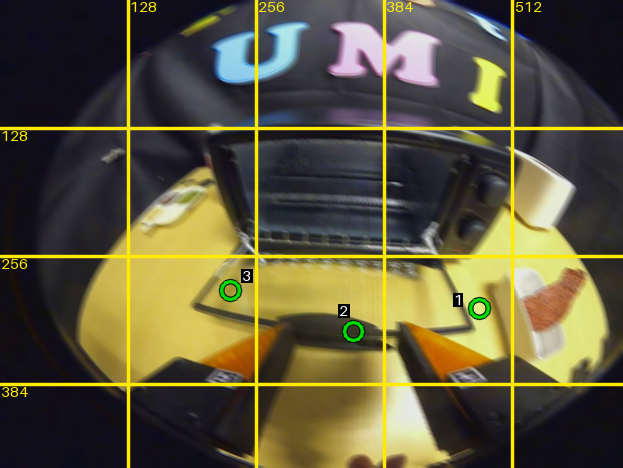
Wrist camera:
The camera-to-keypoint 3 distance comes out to 26.2 centimetres.
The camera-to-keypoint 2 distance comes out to 19.9 centimetres.
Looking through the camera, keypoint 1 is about 19.3 centimetres away.
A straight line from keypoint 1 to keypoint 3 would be 32.9 centimetres long.
